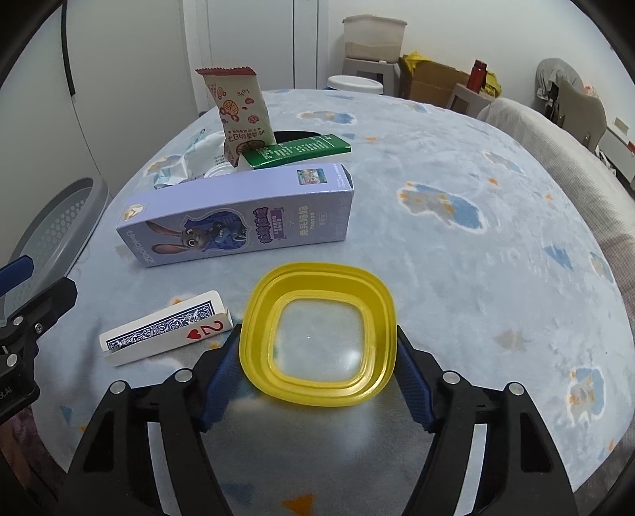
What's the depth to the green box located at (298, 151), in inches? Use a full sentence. Relative to the camera, the green box located at (298, 151) sits at a depth of 6.1 in.
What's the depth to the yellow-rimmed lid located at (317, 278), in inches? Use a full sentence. Relative to the camera, the yellow-rimmed lid located at (317, 278) sits at a depth of 5.2 in.
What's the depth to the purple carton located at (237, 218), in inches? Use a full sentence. Relative to the camera, the purple carton located at (237, 218) sits at a depth of 5.2 in.
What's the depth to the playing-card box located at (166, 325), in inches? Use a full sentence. Relative to the camera, the playing-card box located at (166, 325) sits at a depth of 4.3 in.
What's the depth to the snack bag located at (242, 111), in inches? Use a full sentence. Relative to the camera, the snack bag located at (242, 111) sits at a depth of 4.8 in.
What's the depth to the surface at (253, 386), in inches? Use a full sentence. Relative to the camera, the surface at (253, 386) sits at a depth of 4.2 in.
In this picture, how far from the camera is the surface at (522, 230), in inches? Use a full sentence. The z-distance from the camera to the surface at (522, 230) is 7.3 in.
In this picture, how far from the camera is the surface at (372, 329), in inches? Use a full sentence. Relative to the camera, the surface at (372, 329) sits at a depth of 4.8 in.
